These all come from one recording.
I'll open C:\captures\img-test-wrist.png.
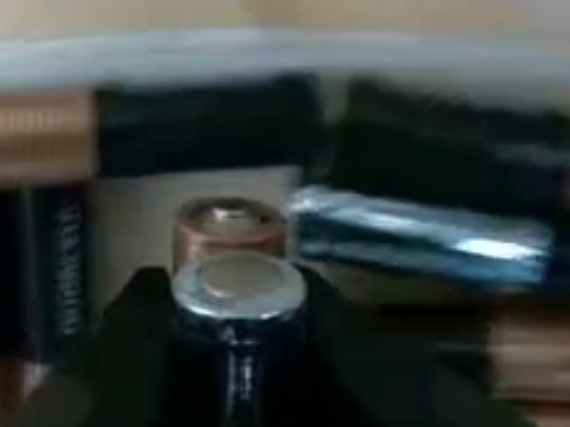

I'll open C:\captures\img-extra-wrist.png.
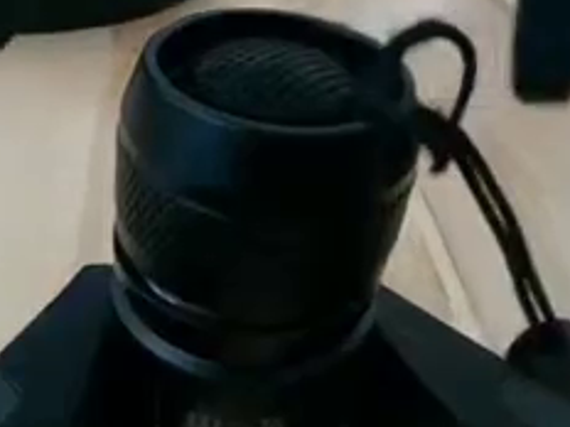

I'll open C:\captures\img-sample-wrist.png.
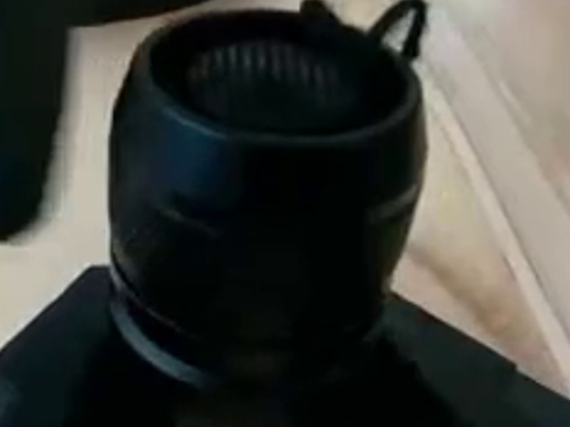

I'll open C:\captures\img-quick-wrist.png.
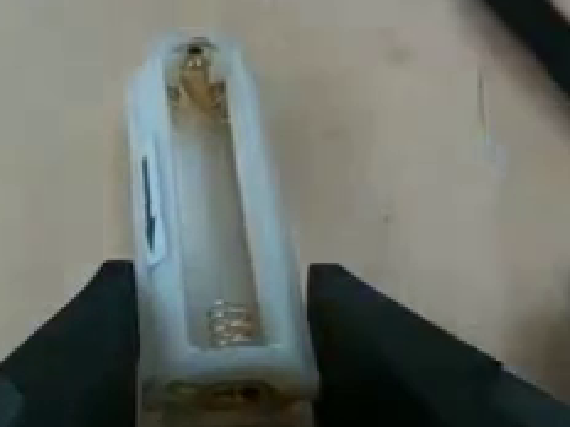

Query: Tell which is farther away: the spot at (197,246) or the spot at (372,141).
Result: the spot at (372,141)
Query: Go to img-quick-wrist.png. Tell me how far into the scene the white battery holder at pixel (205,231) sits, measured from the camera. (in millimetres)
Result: 105 millimetres
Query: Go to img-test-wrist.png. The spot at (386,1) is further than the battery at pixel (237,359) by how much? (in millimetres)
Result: 28 millimetres
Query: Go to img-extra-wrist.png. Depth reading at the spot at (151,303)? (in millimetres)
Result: 79 millimetres
